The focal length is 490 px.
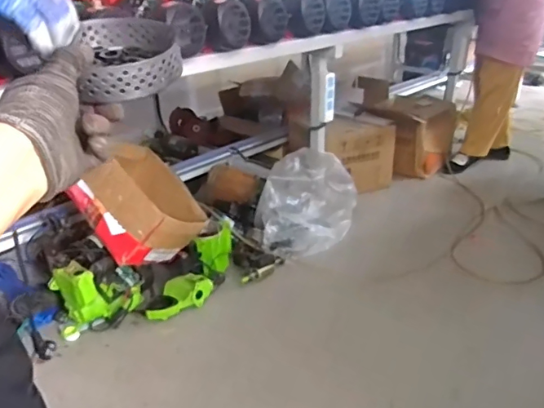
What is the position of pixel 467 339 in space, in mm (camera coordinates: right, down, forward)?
(512, 355, 1253)

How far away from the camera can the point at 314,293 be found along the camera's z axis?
5.068 ft

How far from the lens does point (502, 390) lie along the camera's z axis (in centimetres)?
108.2

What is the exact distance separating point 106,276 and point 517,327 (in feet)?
3.68

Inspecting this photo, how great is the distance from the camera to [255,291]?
1551 mm

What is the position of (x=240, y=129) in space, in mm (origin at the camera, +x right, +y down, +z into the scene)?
(-161, -382, 2533)

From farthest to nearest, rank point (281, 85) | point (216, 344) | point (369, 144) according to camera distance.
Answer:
point (281, 85) > point (369, 144) > point (216, 344)

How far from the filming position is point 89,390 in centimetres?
123.6

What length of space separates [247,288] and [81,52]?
47.18 inches

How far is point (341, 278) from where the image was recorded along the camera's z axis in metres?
1.59

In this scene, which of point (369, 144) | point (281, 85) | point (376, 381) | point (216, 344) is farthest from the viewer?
point (281, 85)

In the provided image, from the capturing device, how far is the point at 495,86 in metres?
2.12

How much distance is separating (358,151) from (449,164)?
0.59m

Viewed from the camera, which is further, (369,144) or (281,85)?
(281,85)

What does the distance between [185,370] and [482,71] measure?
70.33 inches

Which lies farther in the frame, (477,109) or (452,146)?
(452,146)

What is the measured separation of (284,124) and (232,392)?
1.45 m

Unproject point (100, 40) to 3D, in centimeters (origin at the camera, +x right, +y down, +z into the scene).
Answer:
(-18.5, -17.7, 54.6)

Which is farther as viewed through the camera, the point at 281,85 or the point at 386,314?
the point at 281,85

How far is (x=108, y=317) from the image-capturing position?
1.43m

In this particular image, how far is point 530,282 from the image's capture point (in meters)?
1.45

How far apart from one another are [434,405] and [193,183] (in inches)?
49.82

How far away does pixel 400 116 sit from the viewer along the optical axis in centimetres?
210.7
